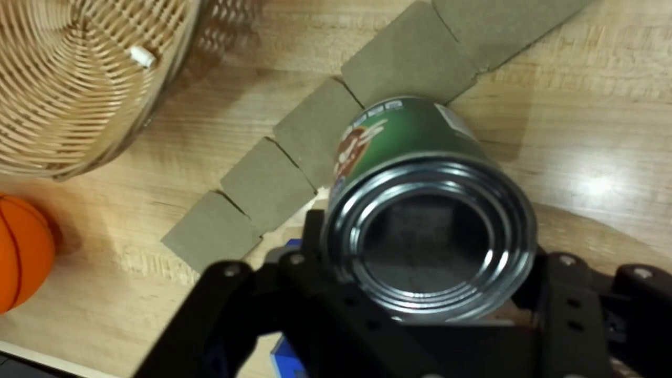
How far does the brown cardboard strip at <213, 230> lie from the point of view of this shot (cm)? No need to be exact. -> 25
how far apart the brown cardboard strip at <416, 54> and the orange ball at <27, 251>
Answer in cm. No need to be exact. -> 27
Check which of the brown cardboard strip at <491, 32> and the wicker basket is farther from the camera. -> wicker basket
